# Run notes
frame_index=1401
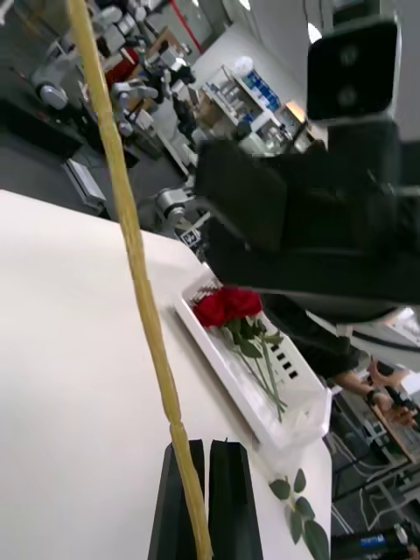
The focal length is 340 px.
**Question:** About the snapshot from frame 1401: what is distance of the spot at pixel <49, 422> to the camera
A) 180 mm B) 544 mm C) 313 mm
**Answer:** C)

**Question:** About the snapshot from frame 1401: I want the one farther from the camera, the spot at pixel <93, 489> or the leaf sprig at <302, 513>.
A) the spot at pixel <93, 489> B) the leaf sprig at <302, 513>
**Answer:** B)

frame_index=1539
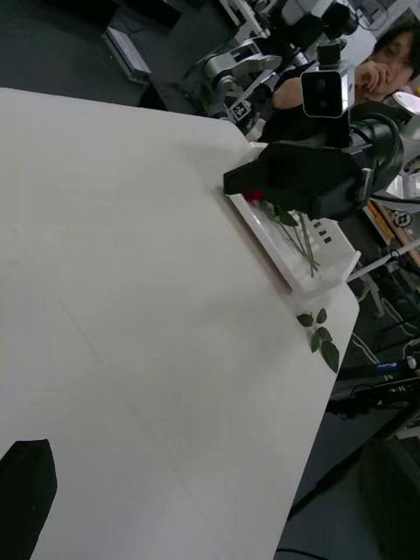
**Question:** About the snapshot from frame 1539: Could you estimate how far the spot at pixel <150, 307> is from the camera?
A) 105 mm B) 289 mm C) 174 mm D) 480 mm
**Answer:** D)

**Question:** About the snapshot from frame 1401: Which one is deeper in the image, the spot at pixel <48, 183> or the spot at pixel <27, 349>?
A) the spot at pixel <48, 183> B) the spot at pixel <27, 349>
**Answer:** A)

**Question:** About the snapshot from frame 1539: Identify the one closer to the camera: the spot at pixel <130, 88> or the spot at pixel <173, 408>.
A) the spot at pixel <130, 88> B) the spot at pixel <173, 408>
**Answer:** B)

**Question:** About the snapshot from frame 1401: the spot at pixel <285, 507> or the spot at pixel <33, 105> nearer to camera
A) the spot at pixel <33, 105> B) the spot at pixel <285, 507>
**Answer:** B)

